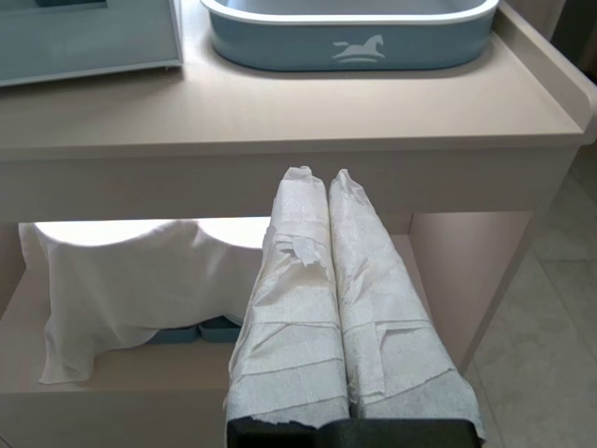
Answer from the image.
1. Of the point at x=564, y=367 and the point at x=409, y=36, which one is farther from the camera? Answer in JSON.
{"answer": "point at x=564, y=367"}
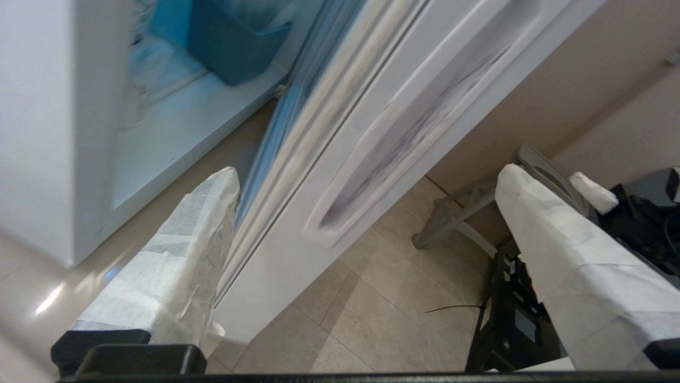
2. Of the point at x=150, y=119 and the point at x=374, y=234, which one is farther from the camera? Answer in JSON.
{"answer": "point at x=374, y=234"}
